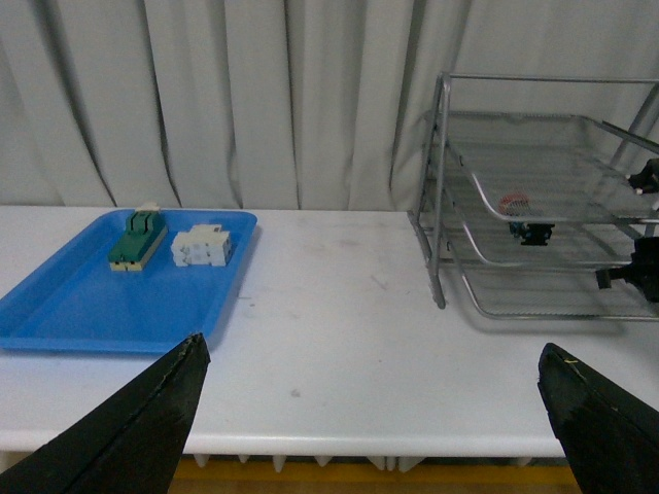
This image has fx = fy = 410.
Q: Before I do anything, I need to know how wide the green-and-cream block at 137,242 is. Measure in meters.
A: about 0.056 m
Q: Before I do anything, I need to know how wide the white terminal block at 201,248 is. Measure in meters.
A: about 0.083 m
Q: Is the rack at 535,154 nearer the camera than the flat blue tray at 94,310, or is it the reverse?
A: the flat blue tray
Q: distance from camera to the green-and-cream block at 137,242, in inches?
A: about 23.8 in
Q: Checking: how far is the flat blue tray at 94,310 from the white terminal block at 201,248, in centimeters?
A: about 15.7 cm
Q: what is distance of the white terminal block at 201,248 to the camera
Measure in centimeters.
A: about 59.2 cm
